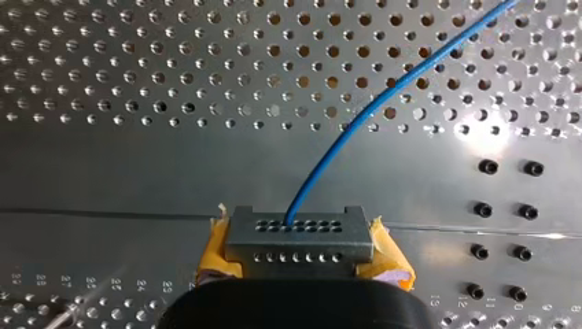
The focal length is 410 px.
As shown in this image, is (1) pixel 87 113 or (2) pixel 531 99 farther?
(1) pixel 87 113

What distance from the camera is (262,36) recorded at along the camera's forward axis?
0.915 ft

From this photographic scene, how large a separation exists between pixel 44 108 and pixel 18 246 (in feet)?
0.357

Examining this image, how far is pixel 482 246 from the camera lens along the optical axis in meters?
0.294

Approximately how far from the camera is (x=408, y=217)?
0.965 ft

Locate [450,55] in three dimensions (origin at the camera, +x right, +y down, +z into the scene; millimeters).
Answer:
(104, -80, 274)

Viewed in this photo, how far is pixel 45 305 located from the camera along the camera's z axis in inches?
12.79

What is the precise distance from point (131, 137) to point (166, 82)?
0.156 feet

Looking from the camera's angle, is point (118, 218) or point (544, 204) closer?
point (544, 204)

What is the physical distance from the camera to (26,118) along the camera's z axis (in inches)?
11.78

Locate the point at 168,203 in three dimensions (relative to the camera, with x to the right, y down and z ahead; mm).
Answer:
(-92, 20, 304)

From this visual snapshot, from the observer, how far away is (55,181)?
1.006 ft

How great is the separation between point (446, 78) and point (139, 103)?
21.2cm

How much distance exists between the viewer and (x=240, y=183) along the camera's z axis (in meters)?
0.298

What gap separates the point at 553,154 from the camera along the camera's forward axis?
280mm

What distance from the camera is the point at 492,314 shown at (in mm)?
303

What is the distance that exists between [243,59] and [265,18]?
3.1 cm

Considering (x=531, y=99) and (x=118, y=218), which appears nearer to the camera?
(x=531, y=99)

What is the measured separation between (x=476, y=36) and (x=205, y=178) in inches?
8.18

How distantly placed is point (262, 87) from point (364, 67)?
7.0 centimetres

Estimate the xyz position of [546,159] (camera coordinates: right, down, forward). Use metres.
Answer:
(0.172, -0.011, 0.281)
